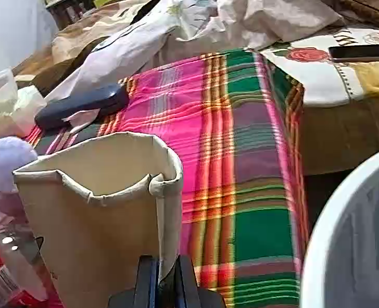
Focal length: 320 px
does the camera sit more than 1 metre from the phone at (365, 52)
no
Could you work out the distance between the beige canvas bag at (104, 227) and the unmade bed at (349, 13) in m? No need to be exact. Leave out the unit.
0.84
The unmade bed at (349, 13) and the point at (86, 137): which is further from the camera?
unmade bed at (349, 13)
